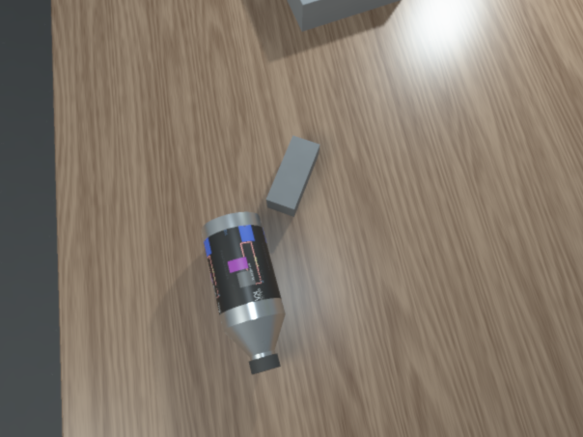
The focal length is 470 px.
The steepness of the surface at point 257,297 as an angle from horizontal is 18 deg.
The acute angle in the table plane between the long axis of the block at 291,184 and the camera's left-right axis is 69 deg.
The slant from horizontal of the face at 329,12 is 90 deg.
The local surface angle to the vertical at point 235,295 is 72 deg.
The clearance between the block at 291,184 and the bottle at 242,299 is 2.3 cm.
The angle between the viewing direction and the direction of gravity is 18 deg.
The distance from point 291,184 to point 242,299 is 14.8 cm.
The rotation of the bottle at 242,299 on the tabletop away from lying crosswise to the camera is 75 deg.
